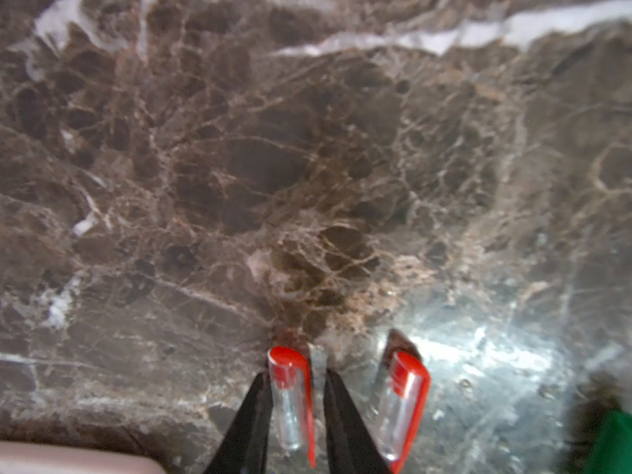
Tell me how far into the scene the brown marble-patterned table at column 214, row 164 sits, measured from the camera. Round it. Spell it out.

eight centimetres

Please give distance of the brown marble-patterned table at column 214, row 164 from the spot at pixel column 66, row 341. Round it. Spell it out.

ten centimetres

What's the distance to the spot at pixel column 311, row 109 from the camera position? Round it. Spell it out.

seven centimetres

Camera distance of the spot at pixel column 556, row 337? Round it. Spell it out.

nine centimetres

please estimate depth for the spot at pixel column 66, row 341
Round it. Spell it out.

ten centimetres

